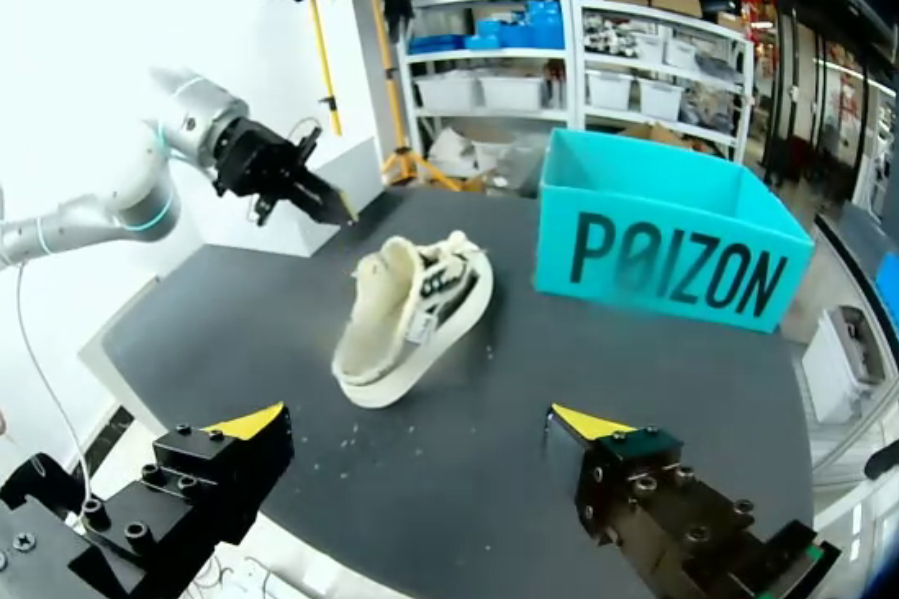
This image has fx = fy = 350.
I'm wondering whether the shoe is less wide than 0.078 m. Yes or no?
No
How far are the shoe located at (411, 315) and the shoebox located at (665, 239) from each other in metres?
The real-world distance between the shoe and the shoebox is approximately 0.303 m.
